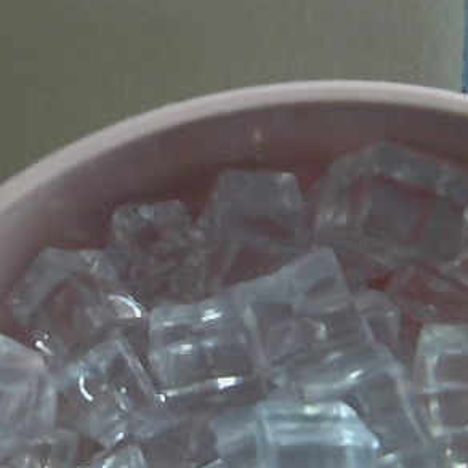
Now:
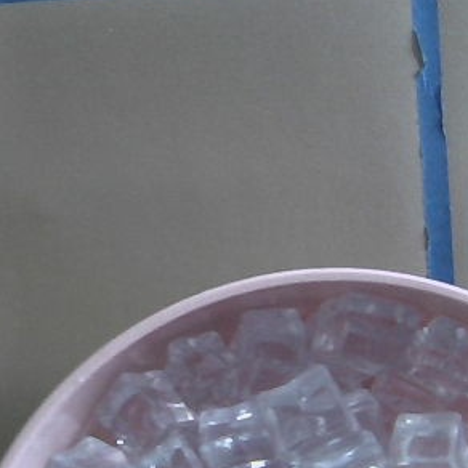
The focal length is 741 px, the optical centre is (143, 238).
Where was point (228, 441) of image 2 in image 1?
[187, 348]
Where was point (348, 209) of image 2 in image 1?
[366, 59]
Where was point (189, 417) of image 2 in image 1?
[137, 314]
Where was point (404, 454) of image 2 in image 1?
[430, 378]
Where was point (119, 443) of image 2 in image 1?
[38, 344]
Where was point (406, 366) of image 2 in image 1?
[447, 255]
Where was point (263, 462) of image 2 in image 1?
[235, 379]
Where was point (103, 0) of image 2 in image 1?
out of view
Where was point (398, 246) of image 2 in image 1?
hidden
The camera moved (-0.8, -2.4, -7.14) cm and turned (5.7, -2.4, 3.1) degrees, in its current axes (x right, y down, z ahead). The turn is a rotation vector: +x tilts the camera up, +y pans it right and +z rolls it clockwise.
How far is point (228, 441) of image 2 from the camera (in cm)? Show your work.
In image 1: (187, 348)
Lens distortion: small
With the camera's turn undone = (187, 348) rotated by (-5.7, 2.4, -3.1) degrees = (228, 422)
Disparity in y = 422 - 441 = -19 px
Pixels from centre = 422 - 238 = 184 px
Depth = (focal length * move down - pixels from centre * move ahead) / disparity = (741 * (-2.4) - 184 * (-7.14)) / (-19) = (-1778.4 - (-1313.76)) / (-19) = -464.64 / (-19) = 24.5 cm
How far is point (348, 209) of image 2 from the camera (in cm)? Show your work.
In image 1: (366, 59)
Lens distortion: small
With the camera's turn undone = (366, 59) rotated by (-5.7, 2.4, -3.1) degrees = (388, 121)
Disparity in y = 121 - 209 = -88 px
Pixels from centre = 121 - 238 = -117 px
Depth = (focal length * move down - pixels from centre * move ahead) / disparity = (741 * (-2.4) - (-117) * (-7.14)) / (-88) = (-1778.4 - 835.38) / (-88) = -2613.78 / (-88) = 29.7 cm
